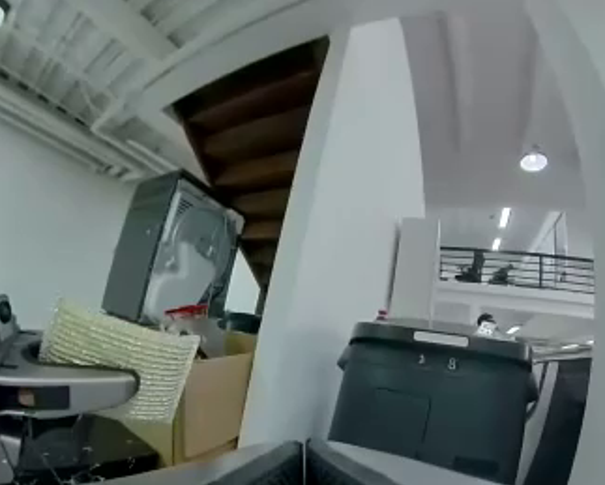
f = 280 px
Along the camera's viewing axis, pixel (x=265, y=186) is 94.5in out.
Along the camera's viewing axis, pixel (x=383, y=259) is 67.0in out.
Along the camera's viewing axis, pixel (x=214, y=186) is 98.7in out.
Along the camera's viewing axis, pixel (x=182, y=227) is 61.4in out.
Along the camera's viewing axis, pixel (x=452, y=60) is 113.8in out.
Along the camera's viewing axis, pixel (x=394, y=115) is 79.7in out.
